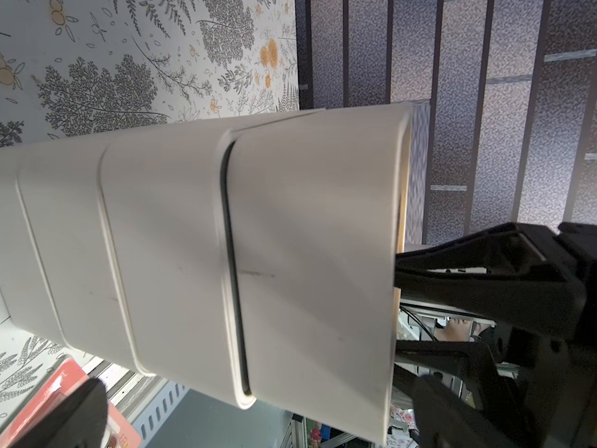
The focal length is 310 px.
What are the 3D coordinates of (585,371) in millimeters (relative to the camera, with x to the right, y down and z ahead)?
(104, 51, 135)

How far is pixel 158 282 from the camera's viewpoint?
5.10 inches

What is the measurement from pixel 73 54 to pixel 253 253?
232mm

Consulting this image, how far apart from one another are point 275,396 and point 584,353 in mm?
117

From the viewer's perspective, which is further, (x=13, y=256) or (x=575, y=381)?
(x=13, y=256)

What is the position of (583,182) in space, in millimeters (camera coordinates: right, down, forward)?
(536, -77, 682)

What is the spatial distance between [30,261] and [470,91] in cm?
77.0

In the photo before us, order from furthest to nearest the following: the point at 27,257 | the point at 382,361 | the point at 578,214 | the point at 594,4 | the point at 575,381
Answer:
the point at 578,214 > the point at 594,4 > the point at 27,257 > the point at 575,381 > the point at 382,361

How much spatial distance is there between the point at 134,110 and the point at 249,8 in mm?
304

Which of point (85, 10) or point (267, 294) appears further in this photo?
point (85, 10)

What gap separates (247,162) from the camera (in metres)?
0.103

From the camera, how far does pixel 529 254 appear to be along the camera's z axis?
16.5 centimetres

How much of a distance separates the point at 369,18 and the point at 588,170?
0.504 metres

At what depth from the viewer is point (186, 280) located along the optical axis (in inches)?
4.86

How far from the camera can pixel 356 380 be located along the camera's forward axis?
0.378 ft

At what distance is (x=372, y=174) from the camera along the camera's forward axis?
91 mm

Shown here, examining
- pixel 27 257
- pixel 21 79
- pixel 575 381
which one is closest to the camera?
pixel 575 381

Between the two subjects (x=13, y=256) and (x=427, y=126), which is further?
(x=427, y=126)

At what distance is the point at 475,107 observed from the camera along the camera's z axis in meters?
0.690

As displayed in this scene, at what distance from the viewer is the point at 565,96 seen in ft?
2.116

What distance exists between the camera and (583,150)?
664mm

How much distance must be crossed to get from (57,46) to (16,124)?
0.065m

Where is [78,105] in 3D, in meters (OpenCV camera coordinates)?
(-0.175, -0.088, 0.226)
